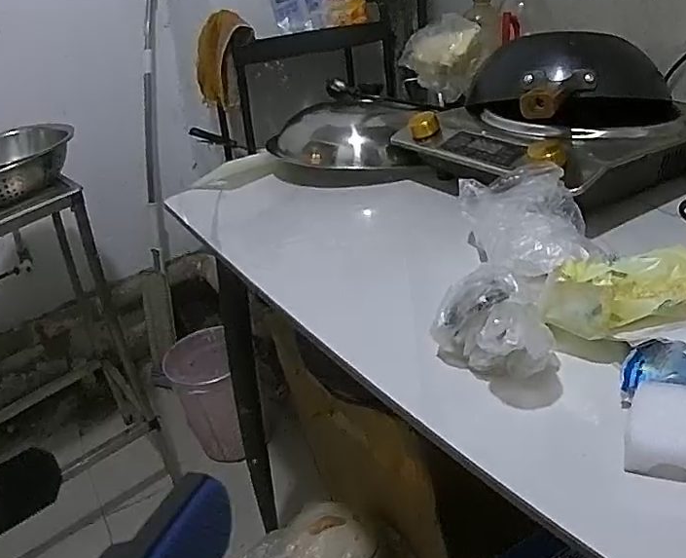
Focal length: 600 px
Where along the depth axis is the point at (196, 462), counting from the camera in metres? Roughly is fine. Around 1.4 metres
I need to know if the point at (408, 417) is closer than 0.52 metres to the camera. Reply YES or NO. YES
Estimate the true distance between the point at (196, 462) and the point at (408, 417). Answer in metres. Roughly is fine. Around 1.2 metres
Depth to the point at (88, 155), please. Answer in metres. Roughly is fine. Around 1.6 metres
